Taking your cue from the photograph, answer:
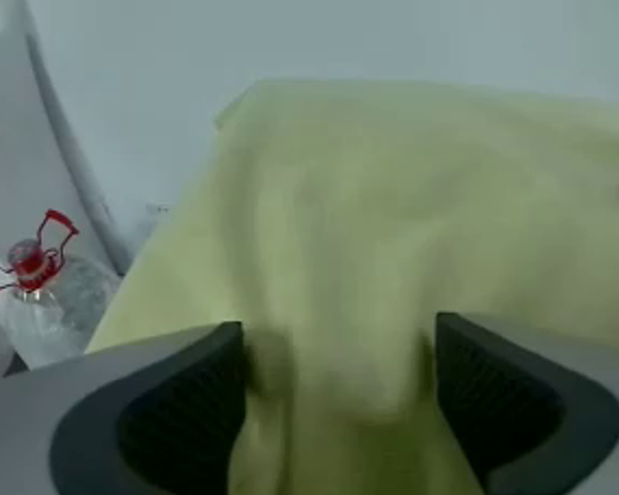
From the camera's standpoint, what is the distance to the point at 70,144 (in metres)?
0.642

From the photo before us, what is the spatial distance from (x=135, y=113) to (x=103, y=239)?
417 mm

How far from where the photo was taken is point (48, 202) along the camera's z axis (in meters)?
0.643

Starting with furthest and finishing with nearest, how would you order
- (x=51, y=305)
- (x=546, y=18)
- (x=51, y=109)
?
1. (x=51, y=109)
2. (x=51, y=305)
3. (x=546, y=18)

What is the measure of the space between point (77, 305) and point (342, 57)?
2.033 ft

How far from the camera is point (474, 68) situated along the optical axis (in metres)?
0.454

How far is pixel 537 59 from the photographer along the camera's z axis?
1.386 ft

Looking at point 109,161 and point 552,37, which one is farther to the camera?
point 109,161

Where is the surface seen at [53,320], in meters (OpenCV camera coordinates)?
(-0.434, 0.143, 0.498)

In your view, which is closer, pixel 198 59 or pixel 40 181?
pixel 198 59

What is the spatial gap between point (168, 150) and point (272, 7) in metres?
0.361

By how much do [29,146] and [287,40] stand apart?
1.930ft

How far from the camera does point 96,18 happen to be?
44.4 cm

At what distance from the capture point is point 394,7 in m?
0.403

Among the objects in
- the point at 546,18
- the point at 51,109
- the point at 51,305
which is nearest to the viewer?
the point at 546,18

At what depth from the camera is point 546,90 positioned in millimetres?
457

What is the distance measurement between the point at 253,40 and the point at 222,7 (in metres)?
0.074

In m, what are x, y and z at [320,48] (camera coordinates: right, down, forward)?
(0.015, -0.319, 0.463)

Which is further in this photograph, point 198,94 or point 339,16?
point 198,94

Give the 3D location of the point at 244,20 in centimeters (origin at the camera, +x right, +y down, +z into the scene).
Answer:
(-11.2, -36.0, 44.0)

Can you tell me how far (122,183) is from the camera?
70.6cm

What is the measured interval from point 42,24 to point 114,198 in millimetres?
423

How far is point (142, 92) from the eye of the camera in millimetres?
543
